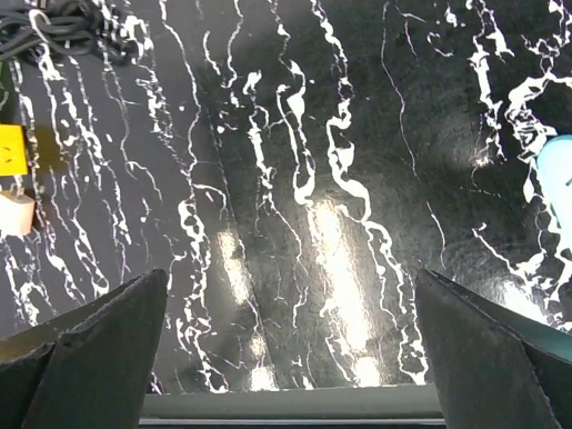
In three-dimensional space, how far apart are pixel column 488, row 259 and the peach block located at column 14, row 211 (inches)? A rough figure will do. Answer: The distance is about 20 in.
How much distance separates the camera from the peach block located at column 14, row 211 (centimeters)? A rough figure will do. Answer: 52 cm or so.
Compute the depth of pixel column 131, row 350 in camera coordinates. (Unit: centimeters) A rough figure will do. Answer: About 12 cm.
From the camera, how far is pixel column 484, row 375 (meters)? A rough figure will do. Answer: 0.09 m from the camera.
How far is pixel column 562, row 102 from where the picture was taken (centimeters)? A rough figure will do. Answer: Somewhere near 29 cm.
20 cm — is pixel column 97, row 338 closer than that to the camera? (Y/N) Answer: Y.
